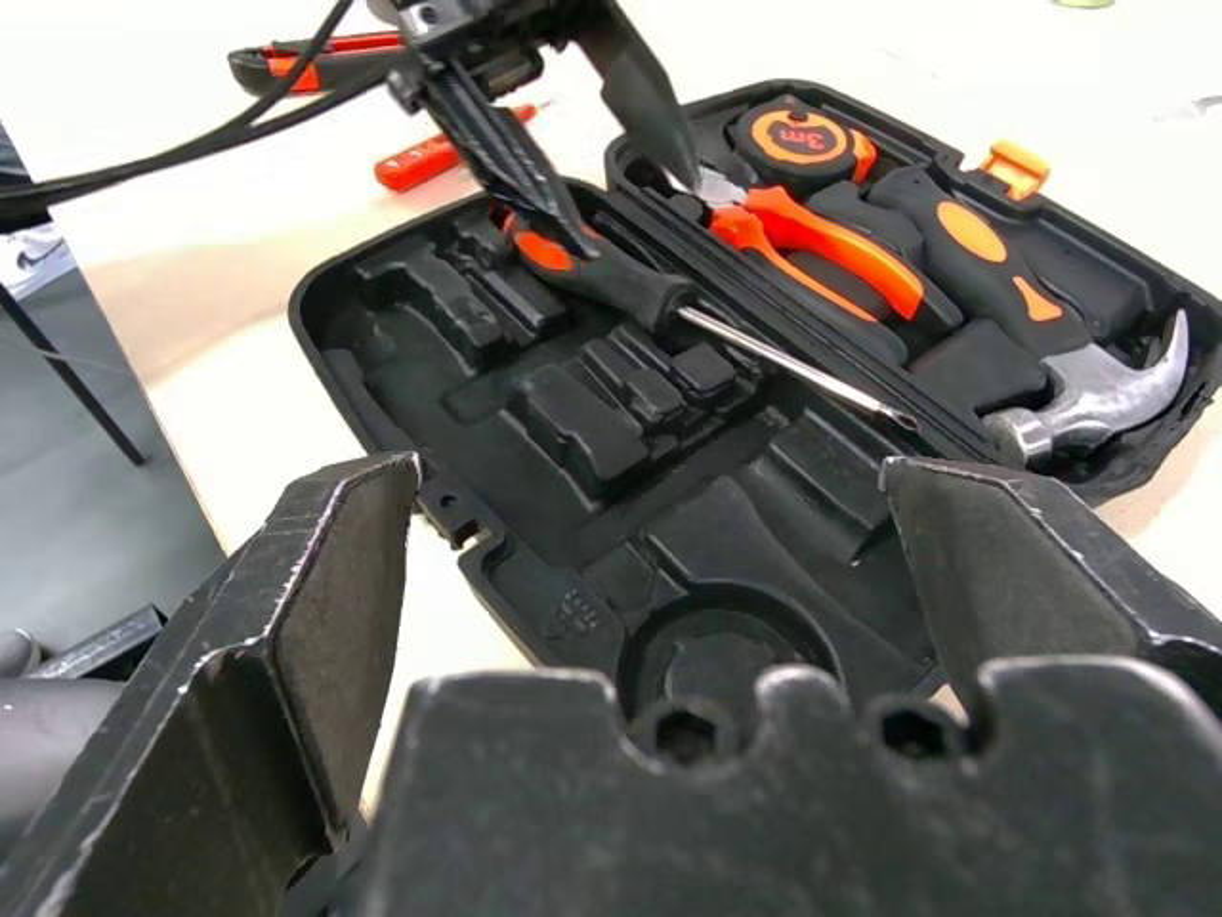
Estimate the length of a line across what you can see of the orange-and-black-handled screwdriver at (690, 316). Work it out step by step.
True size ≈ 17.3 cm
Opposite edges: (507, 225), (915, 429)
Size in pixels = √((915 − 507)² + (429 − 225)²) = 456 px
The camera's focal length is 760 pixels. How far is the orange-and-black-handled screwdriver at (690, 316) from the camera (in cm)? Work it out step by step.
Depth = focal length × true size / size in pixels = 760 × 17.3 / 456 = 28.8 cm
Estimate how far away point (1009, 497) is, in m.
0.07
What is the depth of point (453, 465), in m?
0.25
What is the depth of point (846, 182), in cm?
33.2
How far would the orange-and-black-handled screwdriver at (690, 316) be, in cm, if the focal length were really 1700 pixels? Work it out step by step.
Depth = focal length × true size / size in pixels = 1700 × 17.3 / 456 = 64.5 cm
